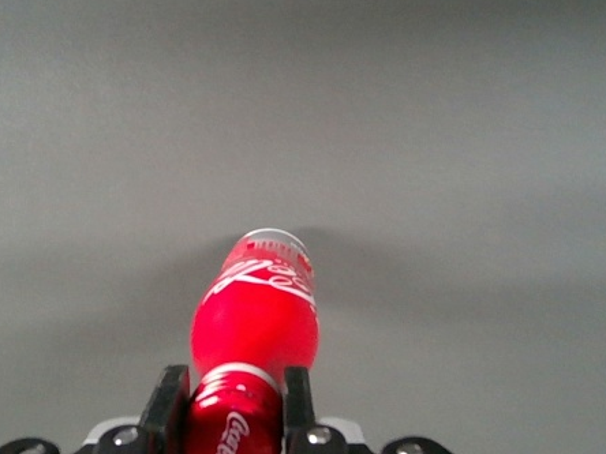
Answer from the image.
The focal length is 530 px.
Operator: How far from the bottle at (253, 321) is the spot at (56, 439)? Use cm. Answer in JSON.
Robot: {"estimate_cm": 23.2}
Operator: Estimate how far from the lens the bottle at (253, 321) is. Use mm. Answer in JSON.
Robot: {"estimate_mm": 181}
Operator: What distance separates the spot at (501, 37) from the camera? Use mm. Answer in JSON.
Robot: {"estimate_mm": 313}
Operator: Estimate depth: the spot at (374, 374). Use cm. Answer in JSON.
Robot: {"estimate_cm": 33.7}
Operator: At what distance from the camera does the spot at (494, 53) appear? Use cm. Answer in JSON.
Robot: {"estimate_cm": 31.4}
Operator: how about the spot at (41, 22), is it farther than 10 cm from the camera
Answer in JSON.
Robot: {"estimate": true}
